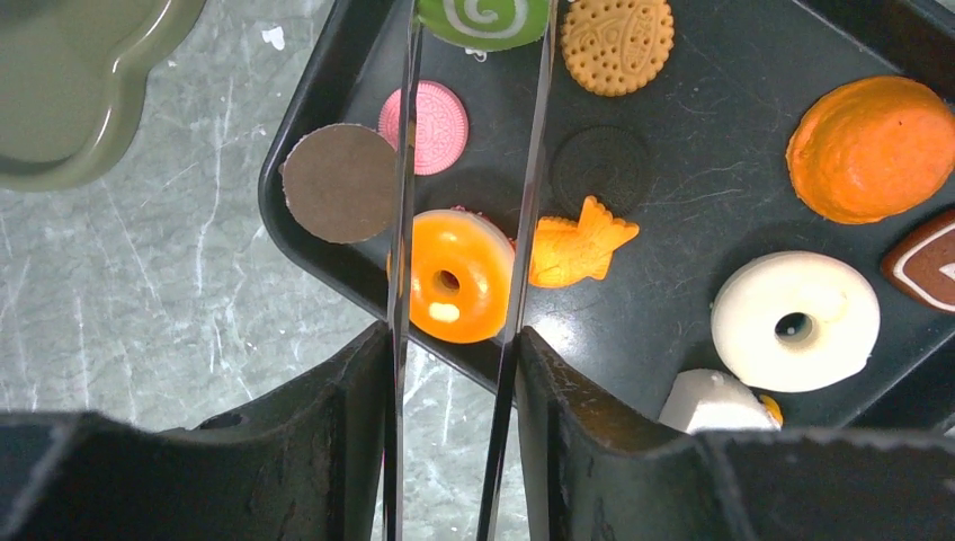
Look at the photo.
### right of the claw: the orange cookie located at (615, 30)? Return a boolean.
True

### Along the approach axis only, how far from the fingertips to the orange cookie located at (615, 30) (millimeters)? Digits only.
133

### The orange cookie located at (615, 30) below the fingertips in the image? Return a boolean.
False

